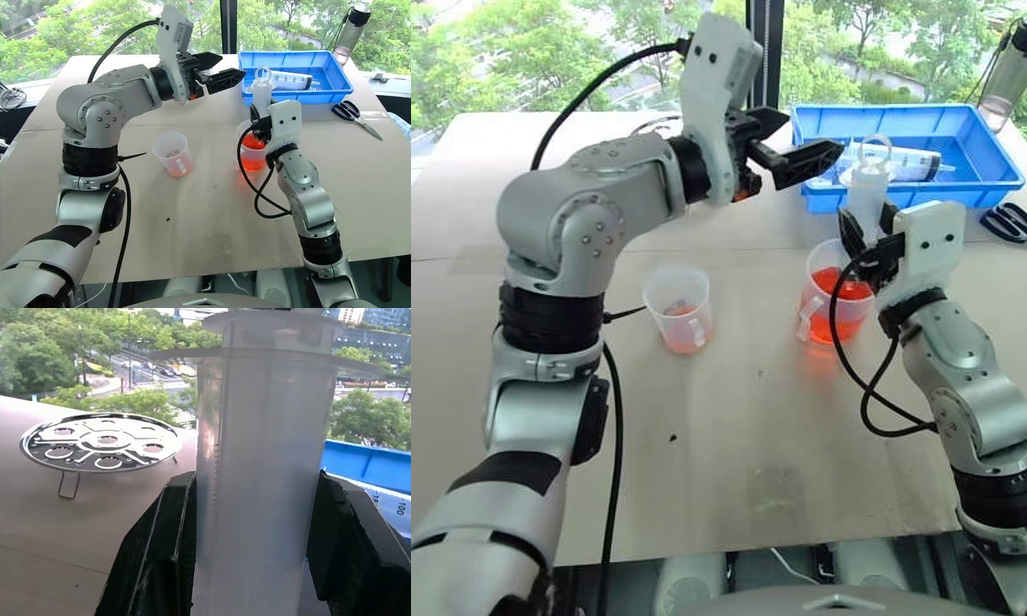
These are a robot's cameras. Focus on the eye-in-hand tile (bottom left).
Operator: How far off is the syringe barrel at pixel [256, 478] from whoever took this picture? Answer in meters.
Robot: 0.077 m
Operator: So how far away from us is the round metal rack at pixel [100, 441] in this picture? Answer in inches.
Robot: 16.7 in
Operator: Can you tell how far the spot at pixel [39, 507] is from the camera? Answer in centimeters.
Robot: 34.9 cm
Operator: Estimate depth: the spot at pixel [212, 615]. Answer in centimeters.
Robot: 9.4 cm
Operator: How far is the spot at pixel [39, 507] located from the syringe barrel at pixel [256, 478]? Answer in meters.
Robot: 0.338 m
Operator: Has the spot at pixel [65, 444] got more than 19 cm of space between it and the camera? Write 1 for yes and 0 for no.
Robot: 1
